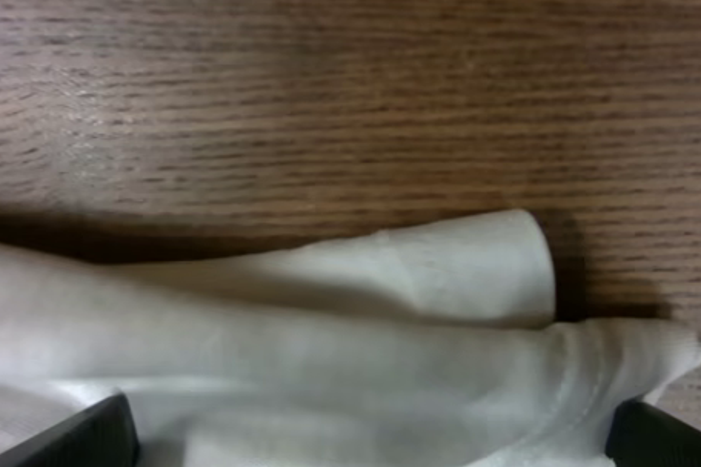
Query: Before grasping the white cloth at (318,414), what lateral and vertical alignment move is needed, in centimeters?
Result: 1.2 cm to the left, 0.3 cm up
